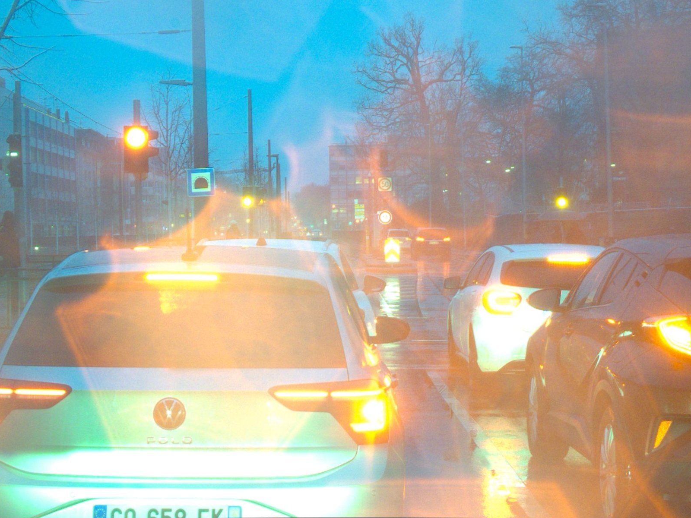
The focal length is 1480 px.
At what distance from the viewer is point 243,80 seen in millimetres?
31651

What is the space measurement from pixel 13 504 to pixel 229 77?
88.5 feet

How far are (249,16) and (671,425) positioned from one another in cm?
2567

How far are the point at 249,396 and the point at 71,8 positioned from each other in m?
10.1

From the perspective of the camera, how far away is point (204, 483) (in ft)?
17.0

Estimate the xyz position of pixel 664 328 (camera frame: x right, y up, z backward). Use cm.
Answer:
(150, -33, -697)

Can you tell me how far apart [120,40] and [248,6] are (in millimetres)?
2814

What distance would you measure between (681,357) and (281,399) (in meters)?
2.41

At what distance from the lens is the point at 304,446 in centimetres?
516

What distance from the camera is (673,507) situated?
6.75 m

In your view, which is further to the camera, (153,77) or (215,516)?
(153,77)

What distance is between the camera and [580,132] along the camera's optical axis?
1374cm

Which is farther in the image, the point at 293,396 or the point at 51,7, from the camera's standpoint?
the point at 51,7

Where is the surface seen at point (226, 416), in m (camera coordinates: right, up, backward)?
(-0.41, -0.54, -5.14)

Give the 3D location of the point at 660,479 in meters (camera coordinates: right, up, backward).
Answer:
(1.43, -1.00, -6.74)

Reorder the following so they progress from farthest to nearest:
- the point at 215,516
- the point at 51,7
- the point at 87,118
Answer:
the point at 87,118 → the point at 51,7 → the point at 215,516

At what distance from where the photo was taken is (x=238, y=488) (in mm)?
5170

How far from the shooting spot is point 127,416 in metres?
5.13

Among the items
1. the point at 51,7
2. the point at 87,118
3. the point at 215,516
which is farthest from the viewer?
the point at 87,118

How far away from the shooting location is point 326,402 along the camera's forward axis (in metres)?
5.15

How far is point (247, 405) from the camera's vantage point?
16.9 feet

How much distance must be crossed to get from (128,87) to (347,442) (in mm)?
26902

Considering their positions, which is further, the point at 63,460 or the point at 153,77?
the point at 153,77
